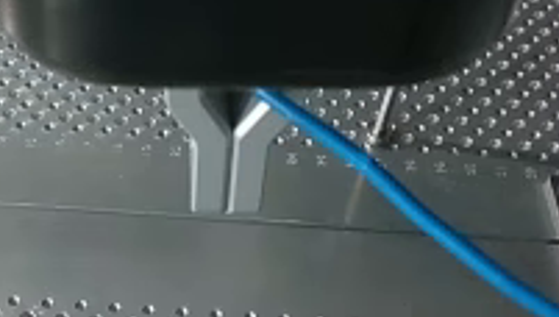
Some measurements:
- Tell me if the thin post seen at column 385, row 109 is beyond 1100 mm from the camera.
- No
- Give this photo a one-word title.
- Cable
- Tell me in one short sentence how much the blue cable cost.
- The photo can't show what the blue cable cost.
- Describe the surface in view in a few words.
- A grey metallic surface with studded areas
